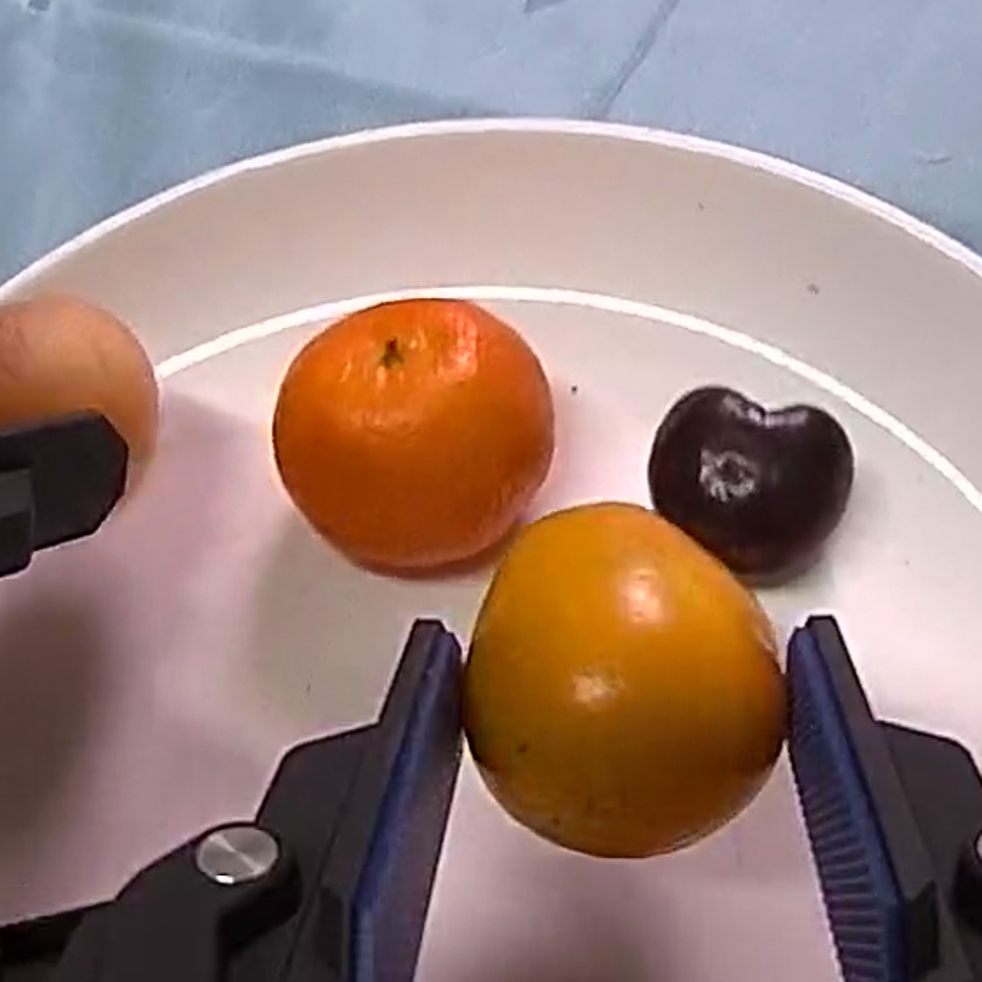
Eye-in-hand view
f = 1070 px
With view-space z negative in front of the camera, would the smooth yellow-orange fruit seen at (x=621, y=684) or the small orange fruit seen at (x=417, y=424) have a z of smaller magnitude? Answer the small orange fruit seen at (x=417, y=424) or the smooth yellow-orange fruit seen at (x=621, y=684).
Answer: the smooth yellow-orange fruit
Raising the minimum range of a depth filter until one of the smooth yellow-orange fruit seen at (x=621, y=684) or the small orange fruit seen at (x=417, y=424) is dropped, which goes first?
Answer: the smooth yellow-orange fruit
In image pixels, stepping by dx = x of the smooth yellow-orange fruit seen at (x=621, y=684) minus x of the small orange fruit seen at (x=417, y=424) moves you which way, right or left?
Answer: right
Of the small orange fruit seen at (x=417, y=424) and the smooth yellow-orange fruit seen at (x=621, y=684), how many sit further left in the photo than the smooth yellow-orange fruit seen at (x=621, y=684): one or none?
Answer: one
